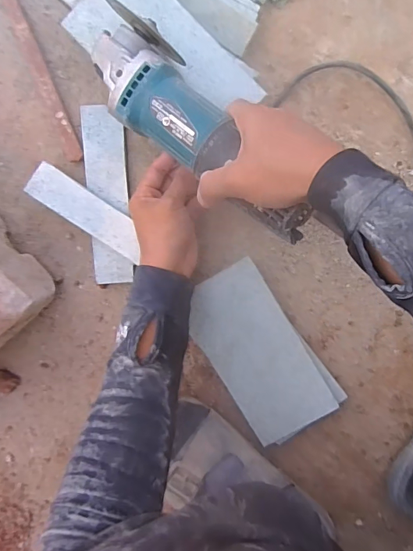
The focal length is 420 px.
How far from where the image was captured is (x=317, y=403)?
481mm

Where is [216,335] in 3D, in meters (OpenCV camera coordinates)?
(0.011, 0.067, 0.478)

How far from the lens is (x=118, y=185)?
47.7 cm

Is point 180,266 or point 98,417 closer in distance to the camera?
point 98,417

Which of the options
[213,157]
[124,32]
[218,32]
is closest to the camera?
[213,157]

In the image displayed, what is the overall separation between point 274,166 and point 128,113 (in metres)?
0.148

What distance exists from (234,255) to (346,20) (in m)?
0.286

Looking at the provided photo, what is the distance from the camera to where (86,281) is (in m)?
0.507

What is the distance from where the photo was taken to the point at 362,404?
1.653ft

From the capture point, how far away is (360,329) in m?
0.488

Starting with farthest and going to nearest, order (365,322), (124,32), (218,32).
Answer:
(365,322)
(218,32)
(124,32)

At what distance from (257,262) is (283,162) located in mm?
217

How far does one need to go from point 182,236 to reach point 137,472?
212mm

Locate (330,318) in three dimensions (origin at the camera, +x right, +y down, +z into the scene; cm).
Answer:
(14.4, 4.9, 48.9)

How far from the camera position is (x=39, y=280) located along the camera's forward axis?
463mm

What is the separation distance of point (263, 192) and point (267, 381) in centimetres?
26.3

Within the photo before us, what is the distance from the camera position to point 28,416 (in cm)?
54.0

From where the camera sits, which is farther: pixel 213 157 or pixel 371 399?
pixel 371 399

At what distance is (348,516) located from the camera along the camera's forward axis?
1.720 feet

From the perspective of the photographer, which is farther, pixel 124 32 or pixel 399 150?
pixel 399 150

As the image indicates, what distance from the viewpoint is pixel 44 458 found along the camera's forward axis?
0.545m

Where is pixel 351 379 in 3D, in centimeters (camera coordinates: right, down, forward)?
(17.2, 12.2, 49.9)

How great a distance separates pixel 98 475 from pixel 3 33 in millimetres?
479
